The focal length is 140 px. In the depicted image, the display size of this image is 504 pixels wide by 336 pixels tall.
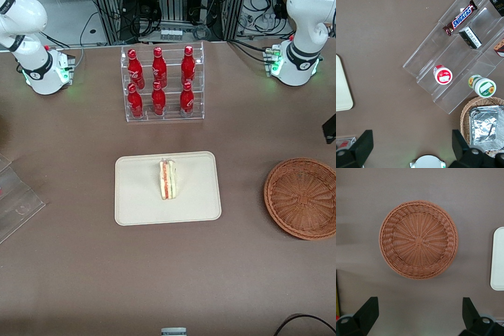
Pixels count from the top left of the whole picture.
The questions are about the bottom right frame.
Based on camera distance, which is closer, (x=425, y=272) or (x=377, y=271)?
(x=425, y=272)

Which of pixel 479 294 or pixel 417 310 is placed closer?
pixel 479 294

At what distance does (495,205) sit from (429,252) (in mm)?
311

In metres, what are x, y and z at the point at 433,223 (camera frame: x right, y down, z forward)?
(0.051, -0.111, 0.551)

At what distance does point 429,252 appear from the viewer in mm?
576

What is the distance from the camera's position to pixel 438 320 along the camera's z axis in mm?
642

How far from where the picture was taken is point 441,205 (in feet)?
1.79

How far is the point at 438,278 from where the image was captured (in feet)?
1.98

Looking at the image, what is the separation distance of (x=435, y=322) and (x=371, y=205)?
0.57 m

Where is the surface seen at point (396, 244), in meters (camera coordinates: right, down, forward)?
(-0.095, -0.029, 0.586)

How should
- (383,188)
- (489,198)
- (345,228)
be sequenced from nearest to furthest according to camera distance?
(489,198) < (383,188) < (345,228)

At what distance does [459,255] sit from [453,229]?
12.4 cm

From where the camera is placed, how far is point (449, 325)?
2.099ft

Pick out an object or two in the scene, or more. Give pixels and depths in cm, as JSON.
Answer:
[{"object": "bare basket", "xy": [419, 240], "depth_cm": 57.1}]

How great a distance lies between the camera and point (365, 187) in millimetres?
569

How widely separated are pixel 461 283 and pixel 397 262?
11.02 inches

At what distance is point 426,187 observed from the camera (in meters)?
0.54

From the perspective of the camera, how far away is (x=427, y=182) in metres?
0.54
